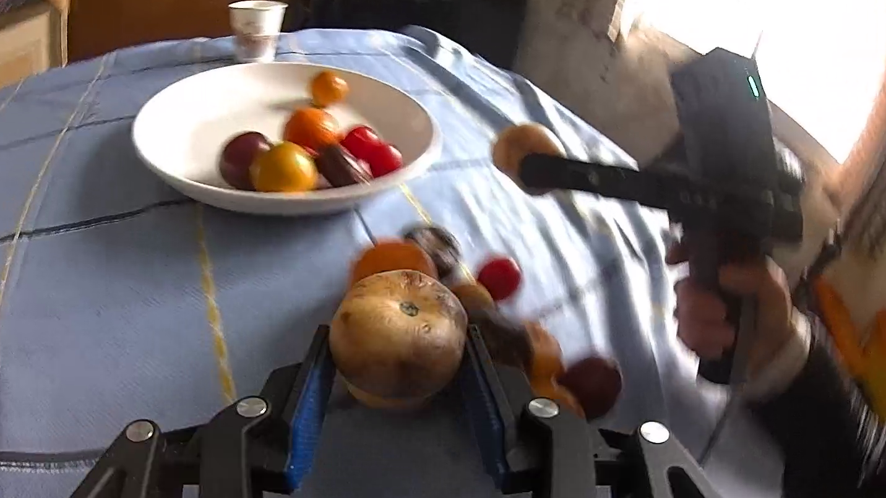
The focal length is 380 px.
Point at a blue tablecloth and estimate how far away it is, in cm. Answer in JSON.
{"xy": [91, 299], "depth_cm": 16.7}
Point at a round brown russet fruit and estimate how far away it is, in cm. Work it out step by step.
Pixel: (398, 323)
Opposite edges: (329, 338), (466, 338)
Span in pixels = 466 - 329 = 137 px
Actual span ≈ 3.9 cm
Distance = focal length × actual span / span in pixels = 380 × 3.9 / 137 = 10.8 cm
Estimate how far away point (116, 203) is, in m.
0.223
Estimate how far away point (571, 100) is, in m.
1.483
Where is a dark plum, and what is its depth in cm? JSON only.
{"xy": [590, 382], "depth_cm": 16.2}
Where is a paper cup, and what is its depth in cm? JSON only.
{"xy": [255, 30], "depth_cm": 42.3}
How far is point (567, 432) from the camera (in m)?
0.067
